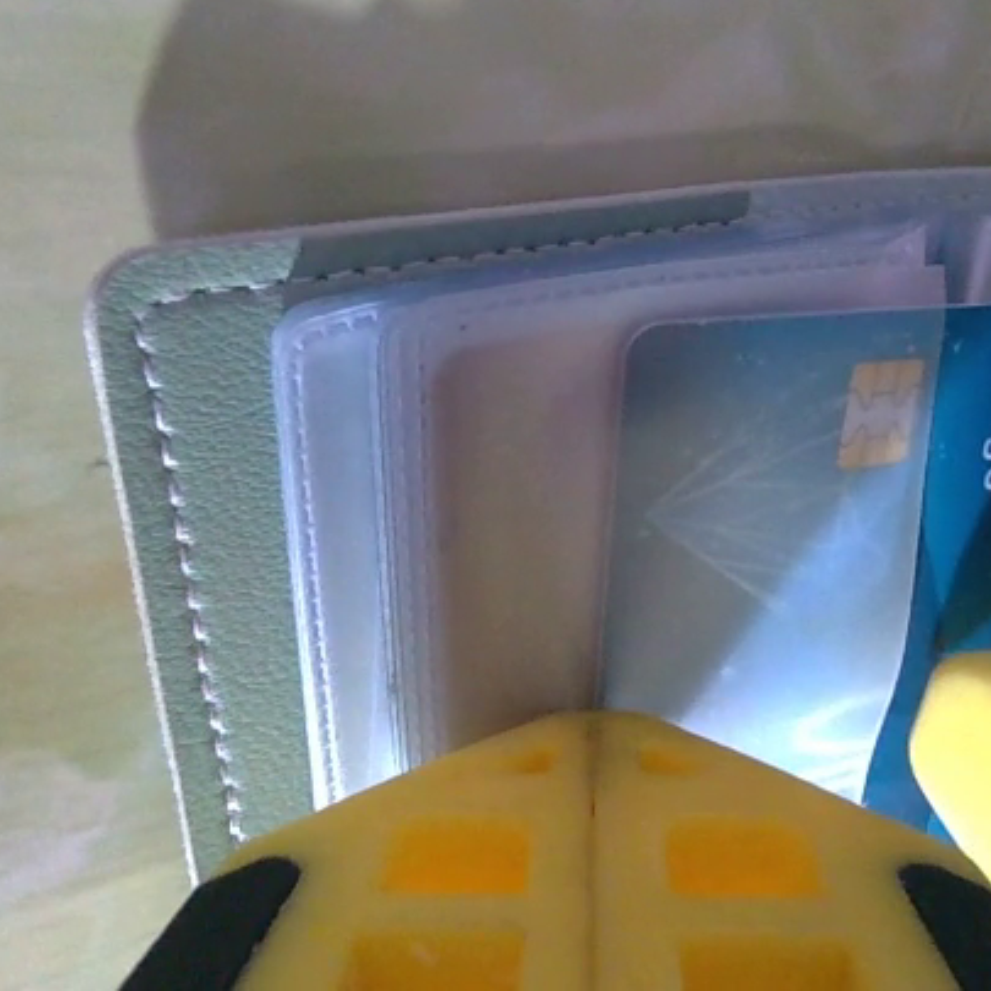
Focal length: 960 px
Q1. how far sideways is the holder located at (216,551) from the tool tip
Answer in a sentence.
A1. With respect to the gripper tips, the lateral displacement of the holder located at (216,551) is 0.028 m to the left.

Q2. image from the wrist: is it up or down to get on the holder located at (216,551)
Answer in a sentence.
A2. For pointing at the holder located at (216,551), the required shift in the wrist image is up.

